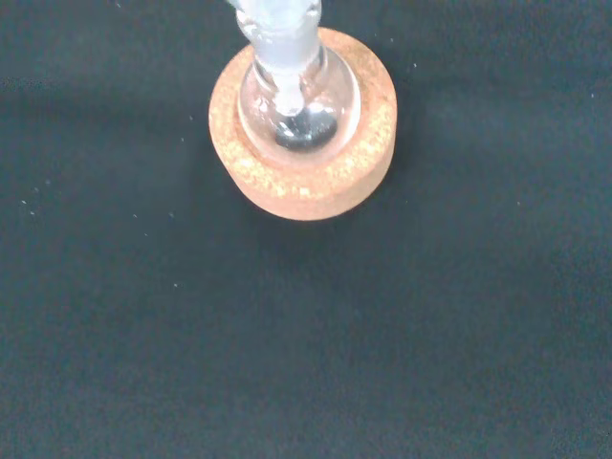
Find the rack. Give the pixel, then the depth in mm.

I can't find the rack in this picture.

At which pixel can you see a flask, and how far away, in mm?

298,105, 223 millimeters

